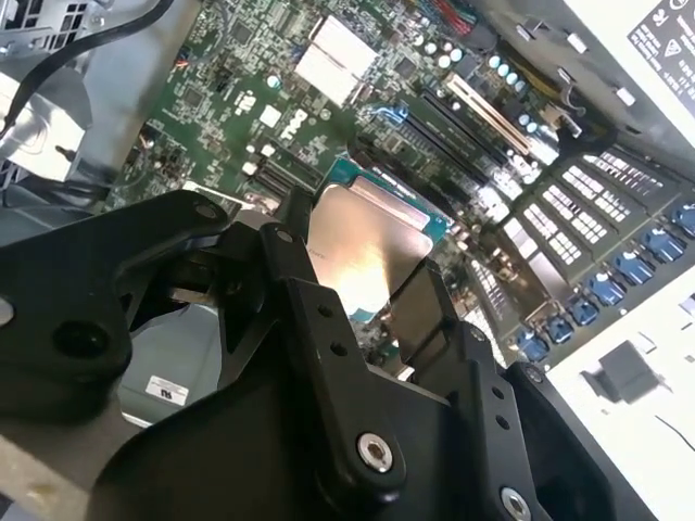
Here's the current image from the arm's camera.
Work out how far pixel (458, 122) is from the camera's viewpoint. 12.7 inches
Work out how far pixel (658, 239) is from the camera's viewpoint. 10.0 inches
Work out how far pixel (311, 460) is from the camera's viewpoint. 2.5 inches
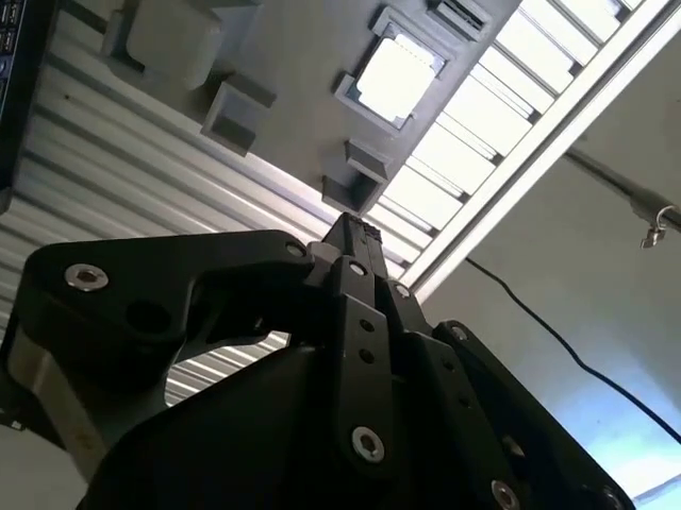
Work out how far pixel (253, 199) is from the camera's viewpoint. 13.7 inches
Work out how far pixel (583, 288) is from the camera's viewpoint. 56.5 inches
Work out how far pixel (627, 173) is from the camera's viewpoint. 47.7 inches
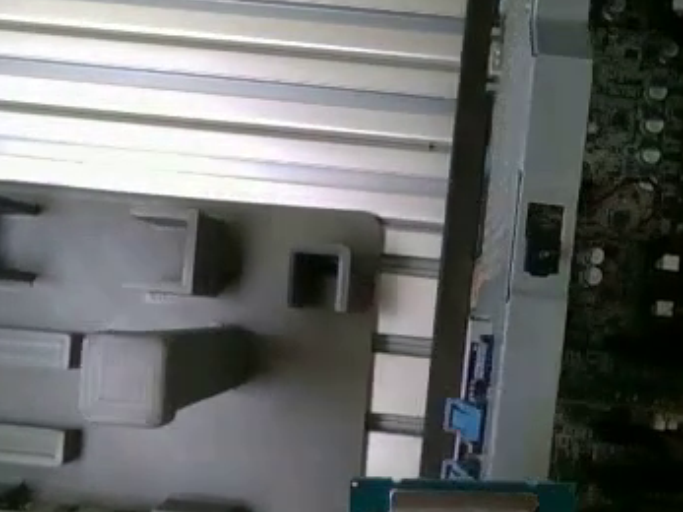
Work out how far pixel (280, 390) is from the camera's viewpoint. 15.0 inches
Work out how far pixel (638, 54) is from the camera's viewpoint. 14.1 inches
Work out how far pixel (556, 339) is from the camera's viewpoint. 8.2 inches
